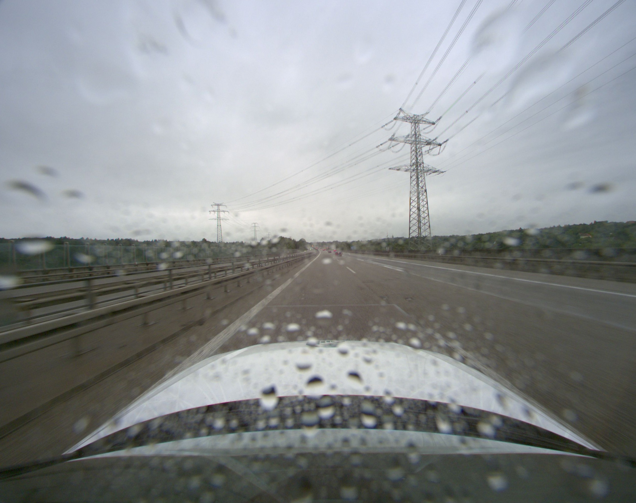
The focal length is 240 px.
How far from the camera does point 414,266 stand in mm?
21782

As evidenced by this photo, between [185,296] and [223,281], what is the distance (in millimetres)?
2336

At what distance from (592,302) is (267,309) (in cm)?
892

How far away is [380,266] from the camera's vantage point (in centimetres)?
2151

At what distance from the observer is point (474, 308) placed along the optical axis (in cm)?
611

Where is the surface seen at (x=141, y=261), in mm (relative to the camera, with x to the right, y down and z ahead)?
(-24968, 1628, 32876)

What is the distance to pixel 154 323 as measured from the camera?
4.89 m

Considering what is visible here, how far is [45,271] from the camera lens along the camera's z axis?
21.2 meters

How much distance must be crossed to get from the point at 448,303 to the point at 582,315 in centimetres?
265

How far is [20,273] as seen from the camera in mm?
19586

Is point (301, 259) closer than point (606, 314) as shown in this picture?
No

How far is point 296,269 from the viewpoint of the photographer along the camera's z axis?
67.1 feet

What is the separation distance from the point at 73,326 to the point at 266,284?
7.96 metres

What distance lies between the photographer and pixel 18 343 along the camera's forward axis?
260 cm

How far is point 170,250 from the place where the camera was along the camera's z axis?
3959 centimetres

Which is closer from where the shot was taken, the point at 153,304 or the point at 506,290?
the point at 153,304

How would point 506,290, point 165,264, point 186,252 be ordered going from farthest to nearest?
point 186,252 > point 165,264 > point 506,290

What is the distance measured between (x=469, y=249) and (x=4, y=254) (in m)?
41.4

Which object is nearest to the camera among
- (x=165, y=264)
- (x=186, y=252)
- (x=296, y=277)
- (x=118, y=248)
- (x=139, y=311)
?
(x=139, y=311)

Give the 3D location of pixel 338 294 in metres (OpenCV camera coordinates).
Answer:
(0.57, 1.53, 8.27)

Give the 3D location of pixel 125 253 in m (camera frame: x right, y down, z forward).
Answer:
(-25.00, 0.41, 30.23)

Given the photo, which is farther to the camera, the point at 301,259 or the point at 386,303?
the point at 301,259

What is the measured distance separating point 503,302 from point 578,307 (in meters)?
1.49
